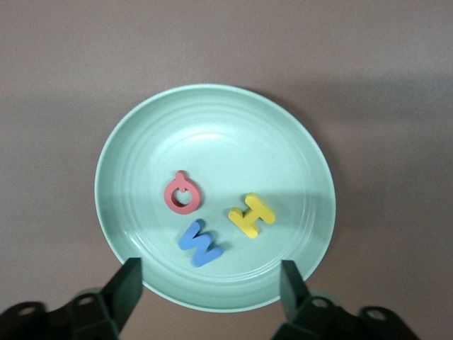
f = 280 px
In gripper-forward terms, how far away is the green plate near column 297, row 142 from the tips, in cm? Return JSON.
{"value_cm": 5}
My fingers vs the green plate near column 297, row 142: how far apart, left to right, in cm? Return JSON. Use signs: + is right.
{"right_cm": 6}
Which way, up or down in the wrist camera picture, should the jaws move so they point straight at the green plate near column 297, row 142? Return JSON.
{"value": "up"}
